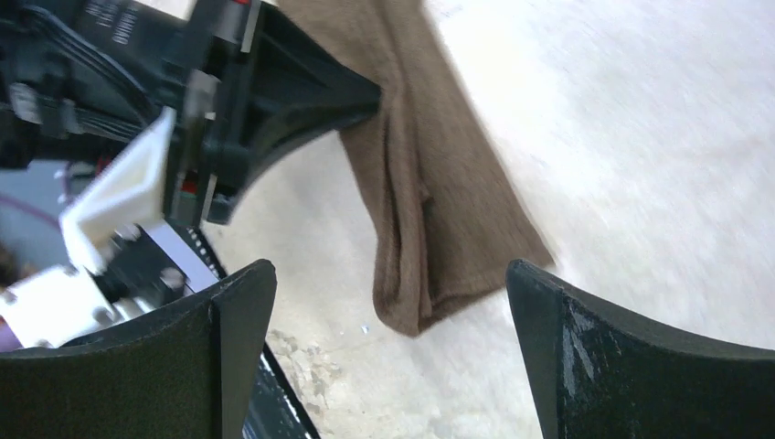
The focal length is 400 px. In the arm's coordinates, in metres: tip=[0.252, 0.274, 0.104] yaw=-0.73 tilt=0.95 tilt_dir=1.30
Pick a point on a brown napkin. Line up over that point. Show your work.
Brown napkin: pixel (453, 226)
Where the gripper would land: (473, 243)
Offset right in the picture ≈ -0.012 m
Offset up in the picture ≈ 0.009 m
Picture right, in the arm's axes = (cos(yaw), sin(yaw)) = (cos(-0.73), sin(-0.73)) = (0.745, -0.667)
Picture up, in the arm's axes = (-sin(yaw), cos(yaw)) = (0.667, 0.745)
Move = offset right × picture right + offset up × picture up = -0.012 × (0.745, -0.667) + 0.009 × (0.667, 0.745) = (-0.003, 0.015) m
Goal = tip + move = (0.252, 0.274) + (-0.003, 0.015) = (0.249, 0.289) m
Length of the move = √((-0.003)² + 0.015²) = 0.015 m
Lined up before moving (within 0.02 m)? 0.015 < 0.02, so yes
